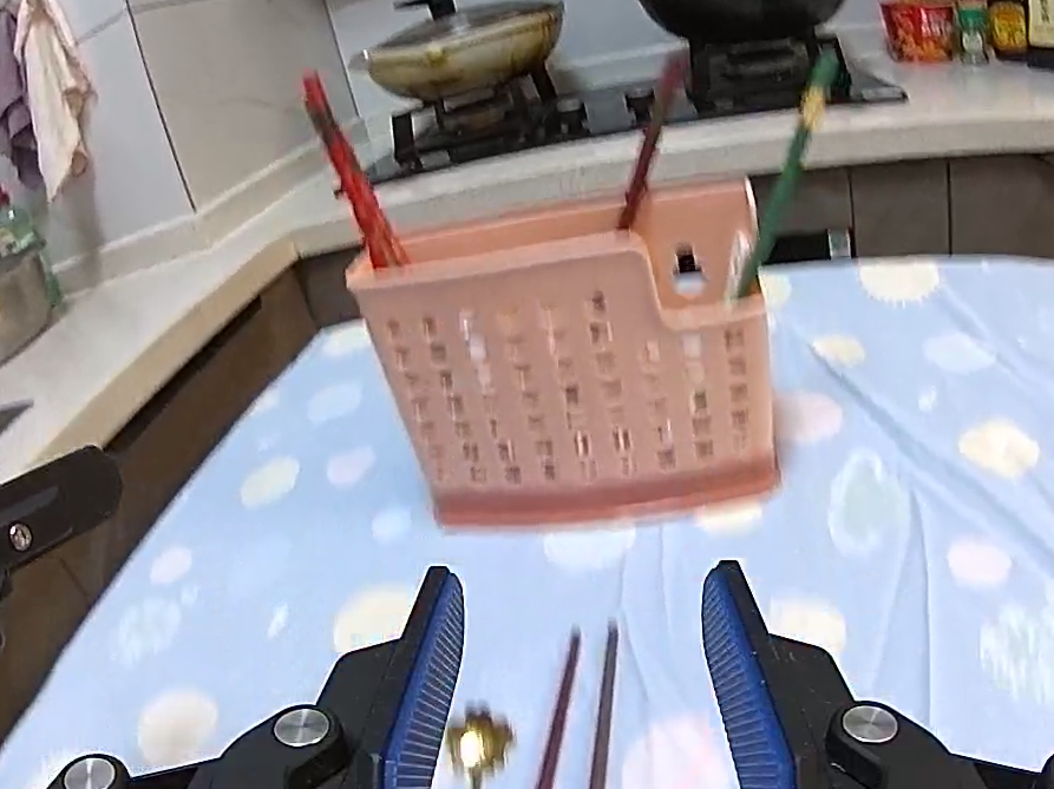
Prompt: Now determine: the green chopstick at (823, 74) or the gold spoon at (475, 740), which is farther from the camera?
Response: The green chopstick

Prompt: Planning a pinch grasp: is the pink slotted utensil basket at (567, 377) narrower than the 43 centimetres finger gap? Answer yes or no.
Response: Yes

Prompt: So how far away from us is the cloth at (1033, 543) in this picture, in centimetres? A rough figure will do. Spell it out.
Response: Twenty-nine centimetres

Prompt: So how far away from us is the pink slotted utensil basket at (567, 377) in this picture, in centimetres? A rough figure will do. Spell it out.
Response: Thirty-three centimetres

